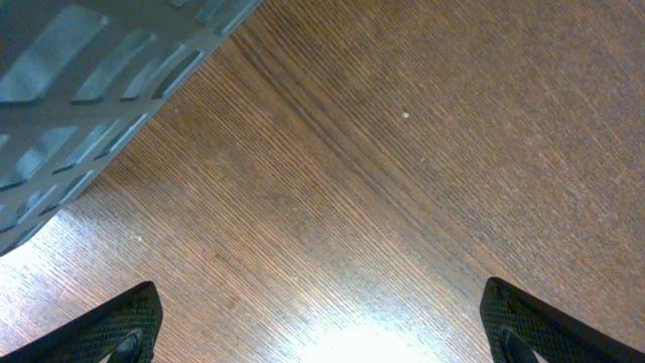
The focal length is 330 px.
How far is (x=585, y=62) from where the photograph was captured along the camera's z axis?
7.00 inches

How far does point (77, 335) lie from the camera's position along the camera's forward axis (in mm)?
65

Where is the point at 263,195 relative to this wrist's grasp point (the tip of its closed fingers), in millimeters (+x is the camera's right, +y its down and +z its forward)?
(-34, -26, 99)

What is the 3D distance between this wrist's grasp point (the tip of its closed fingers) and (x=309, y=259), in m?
0.108

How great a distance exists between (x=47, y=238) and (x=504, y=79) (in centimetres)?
28.8

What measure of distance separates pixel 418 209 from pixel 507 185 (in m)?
0.054

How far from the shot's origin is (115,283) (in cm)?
20.7

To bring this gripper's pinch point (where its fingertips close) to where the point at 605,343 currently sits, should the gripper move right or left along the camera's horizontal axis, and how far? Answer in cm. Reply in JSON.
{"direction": "right", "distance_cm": 5.3}

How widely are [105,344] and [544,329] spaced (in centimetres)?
9.6

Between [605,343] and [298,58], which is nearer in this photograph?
[605,343]

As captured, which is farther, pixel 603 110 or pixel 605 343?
pixel 603 110

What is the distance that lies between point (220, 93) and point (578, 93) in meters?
0.201

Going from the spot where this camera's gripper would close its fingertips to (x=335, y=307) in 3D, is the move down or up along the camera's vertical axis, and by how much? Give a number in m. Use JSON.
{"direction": "down", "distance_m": 0.045}

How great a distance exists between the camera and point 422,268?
202 millimetres

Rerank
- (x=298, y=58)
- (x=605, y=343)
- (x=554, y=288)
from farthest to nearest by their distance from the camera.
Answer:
(x=554, y=288), (x=298, y=58), (x=605, y=343)

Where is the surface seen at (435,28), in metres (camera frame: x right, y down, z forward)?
(0.061, -0.083, 0.176)

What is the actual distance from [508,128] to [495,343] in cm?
13.6

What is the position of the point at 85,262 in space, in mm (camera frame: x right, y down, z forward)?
(-151, 51, 205)

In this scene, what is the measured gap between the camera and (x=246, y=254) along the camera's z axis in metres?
0.202

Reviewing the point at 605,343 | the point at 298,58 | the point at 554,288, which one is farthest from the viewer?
the point at 554,288

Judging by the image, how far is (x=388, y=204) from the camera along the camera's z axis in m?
0.195

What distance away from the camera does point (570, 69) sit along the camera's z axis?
179mm

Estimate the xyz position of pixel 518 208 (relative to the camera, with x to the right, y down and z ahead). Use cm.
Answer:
(11.6, 1.5, 19.4)

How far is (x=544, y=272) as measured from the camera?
0.661ft

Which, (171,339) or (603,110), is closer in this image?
(603,110)

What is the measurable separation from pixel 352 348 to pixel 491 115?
0.167 metres

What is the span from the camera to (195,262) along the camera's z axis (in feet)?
0.667
